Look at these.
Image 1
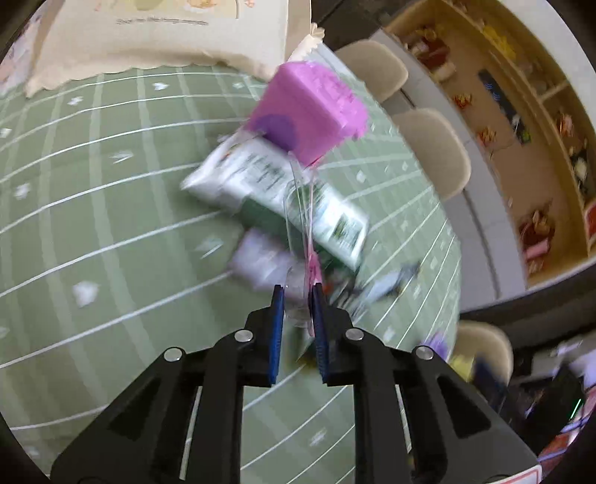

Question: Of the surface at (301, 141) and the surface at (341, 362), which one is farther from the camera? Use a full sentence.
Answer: Measured from the camera, the farther of the surface at (341, 362) and the surface at (301, 141) is the surface at (301, 141).

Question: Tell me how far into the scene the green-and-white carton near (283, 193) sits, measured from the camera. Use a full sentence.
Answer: The camera depth at the green-and-white carton near (283, 193) is 17.3 cm.

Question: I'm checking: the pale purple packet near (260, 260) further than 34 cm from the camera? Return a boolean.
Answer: False

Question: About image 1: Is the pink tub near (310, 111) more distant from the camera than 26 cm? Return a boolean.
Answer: False

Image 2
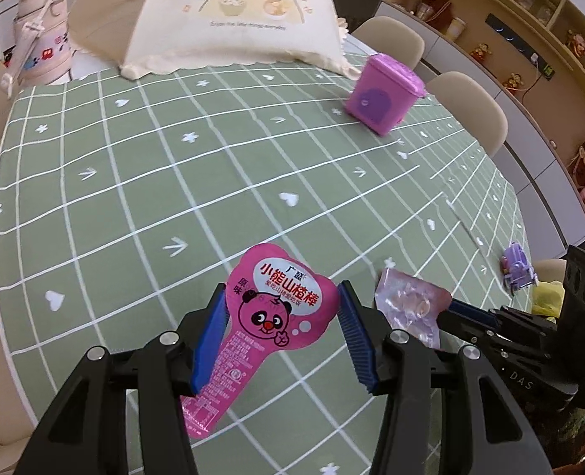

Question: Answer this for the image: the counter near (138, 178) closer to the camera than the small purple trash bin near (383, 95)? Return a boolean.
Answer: True

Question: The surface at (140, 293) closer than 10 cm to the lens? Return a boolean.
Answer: False

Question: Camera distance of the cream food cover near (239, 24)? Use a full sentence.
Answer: Relative to the camera, the cream food cover near (239, 24) sits at a depth of 26.5 cm.

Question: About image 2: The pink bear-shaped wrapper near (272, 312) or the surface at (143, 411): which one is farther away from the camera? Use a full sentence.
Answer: Of the pink bear-shaped wrapper near (272, 312) and the surface at (143, 411), the more remote from the camera is the pink bear-shaped wrapper near (272, 312).

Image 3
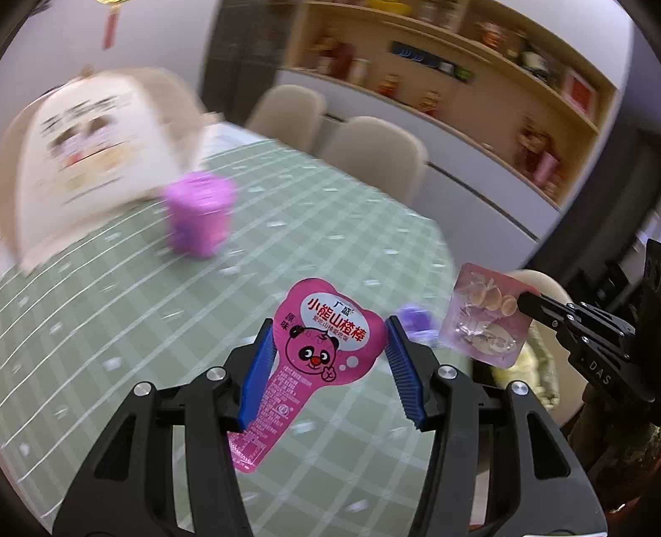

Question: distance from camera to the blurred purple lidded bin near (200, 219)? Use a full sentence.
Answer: In camera coordinates, the blurred purple lidded bin near (200, 219) has a depth of 27.9 cm.

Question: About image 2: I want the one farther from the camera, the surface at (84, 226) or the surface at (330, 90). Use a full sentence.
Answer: Of the surface at (84, 226) and the surface at (330, 90), the more remote from the camera is the surface at (330, 90).

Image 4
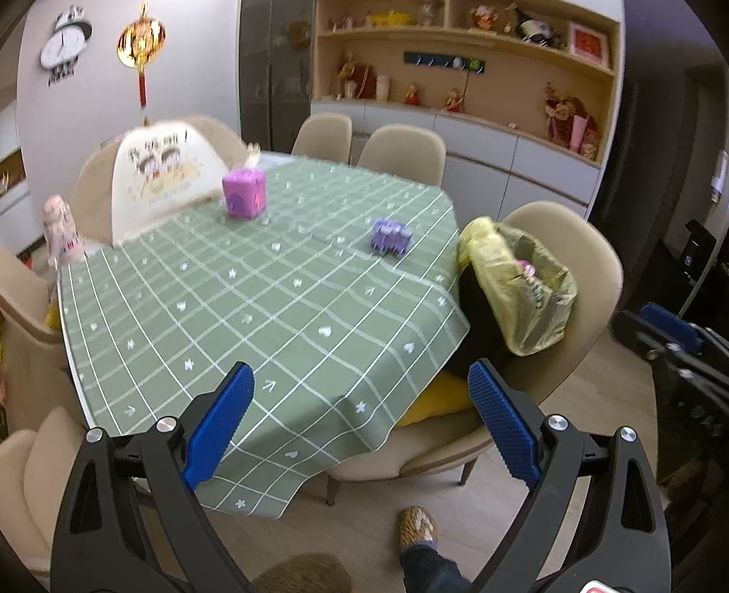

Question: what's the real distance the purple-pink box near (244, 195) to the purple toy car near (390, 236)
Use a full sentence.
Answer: The straight-line distance between the purple-pink box near (244, 195) and the purple toy car near (390, 236) is 31.0 cm.

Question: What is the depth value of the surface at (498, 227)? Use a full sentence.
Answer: From the lens, the surface at (498, 227) is about 51.7 cm away.

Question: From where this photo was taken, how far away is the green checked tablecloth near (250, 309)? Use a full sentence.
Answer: The range from the camera to the green checked tablecloth near (250, 309) is 37.1 cm.

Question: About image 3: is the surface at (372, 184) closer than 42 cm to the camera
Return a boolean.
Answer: False

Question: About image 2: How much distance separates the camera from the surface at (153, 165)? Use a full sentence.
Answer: The z-distance from the camera to the surface at (153, 165) is 18.3 cm.

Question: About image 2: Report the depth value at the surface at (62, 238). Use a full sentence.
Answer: In camera coordinates, the surface at (62, 238) has a depth of 12.9 cm.

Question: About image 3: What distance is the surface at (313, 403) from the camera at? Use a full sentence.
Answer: The z-distance from the camera to the surface at (313, 403) is 24.5 cm.

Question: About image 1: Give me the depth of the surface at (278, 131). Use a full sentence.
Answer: Along the camera's viewing axis, the surface at (278, 131) is 17.3 cm out.

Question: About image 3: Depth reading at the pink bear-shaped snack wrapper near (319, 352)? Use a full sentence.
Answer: The camera sees the pink bear-shaped snack wrapper near (319, 352) at a depth of 10.9 cm.

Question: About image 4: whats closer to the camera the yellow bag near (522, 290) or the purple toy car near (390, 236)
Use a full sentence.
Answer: For the yellow bag near (522, 290) versus the purple toy car near (390, 236), closer to the camera is the yellow bag.

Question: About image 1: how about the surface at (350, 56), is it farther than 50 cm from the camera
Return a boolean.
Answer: True

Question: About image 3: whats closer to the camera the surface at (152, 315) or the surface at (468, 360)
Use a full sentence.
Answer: Comparing the surface at (152, 315) and the surface at (468, 360), the smaller distance from the camera belongs to the surface at (152, 315).

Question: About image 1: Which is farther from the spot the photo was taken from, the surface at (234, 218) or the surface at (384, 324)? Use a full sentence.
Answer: Between the surface at (384, 324) and the surface at (234, 218), the one that lies farther from the camera is the surface at (384, 324).

